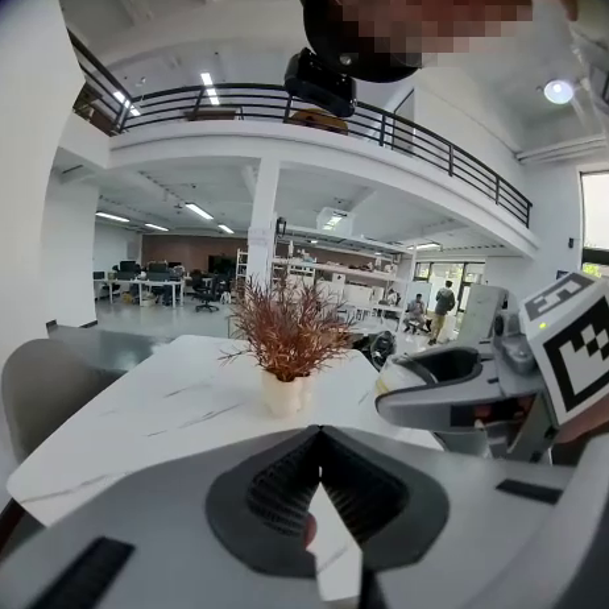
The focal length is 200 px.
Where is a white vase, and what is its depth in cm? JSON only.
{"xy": [282, 398], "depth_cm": 35.0}
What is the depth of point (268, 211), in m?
2.005
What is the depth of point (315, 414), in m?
0.381
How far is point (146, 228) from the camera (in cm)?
376.2
